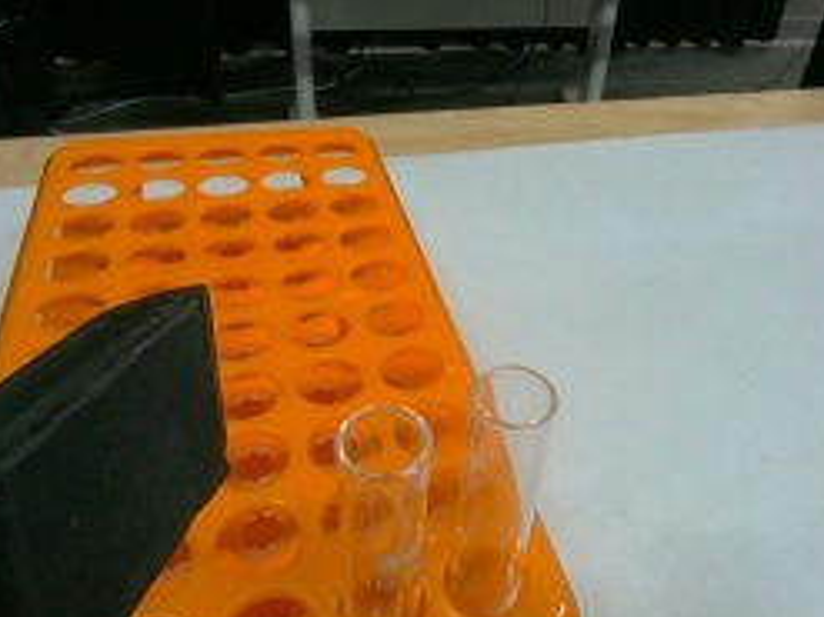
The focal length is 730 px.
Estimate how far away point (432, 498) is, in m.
0.171
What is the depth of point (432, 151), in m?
0.456
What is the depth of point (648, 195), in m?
0.399
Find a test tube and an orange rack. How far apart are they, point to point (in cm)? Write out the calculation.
Test tube: pixel (515, 395), depth ≈ 13.1 cm
Orange rack: pixel (258, 215), depth ≈ 25.8 cm
Offset across the image ≈ 10.0 cm
Depth offset = 25.8 − 13.1 = 12.7 cm
Distance = √(offset across the image² + depth offset²) = √(10.0² + 12.7²) = 16.2 cm
